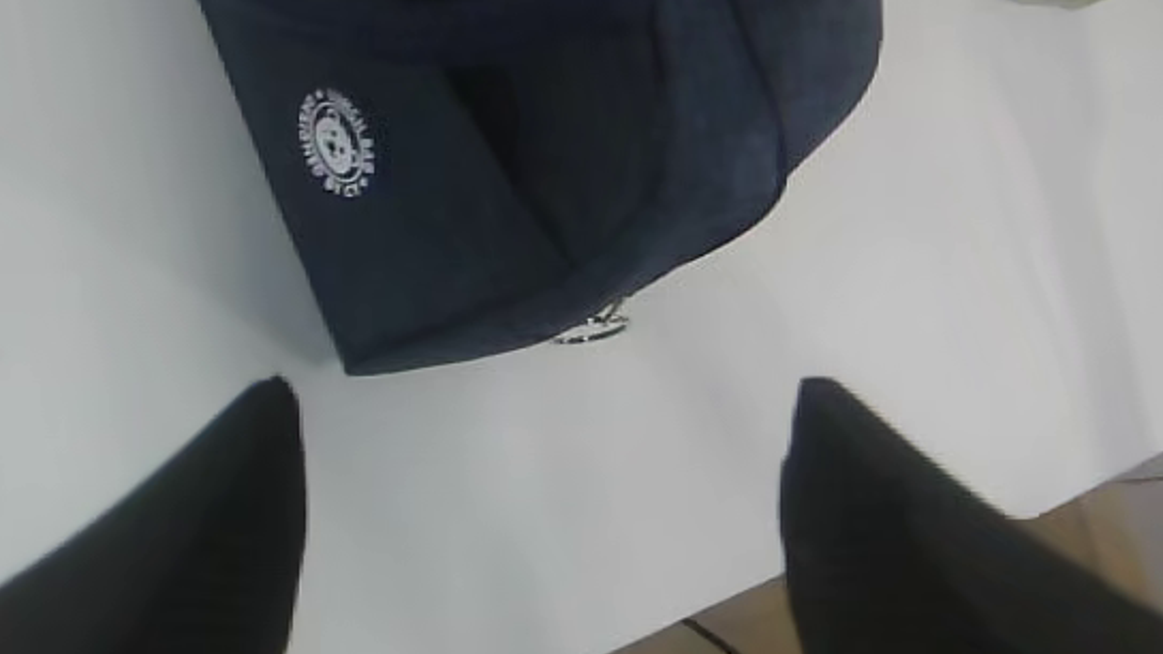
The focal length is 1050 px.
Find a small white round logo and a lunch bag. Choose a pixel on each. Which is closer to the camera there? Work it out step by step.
Small white round logo: pixel (340, 142), depth: about 21.7 cm
Lunch bag: pixel (486, 20), depth: about 16.0 cm
Depths: 16.0 < 21.7
Closer: lunch bag
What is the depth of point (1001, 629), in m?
0.07
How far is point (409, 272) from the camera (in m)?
0.21
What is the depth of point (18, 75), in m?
0.25
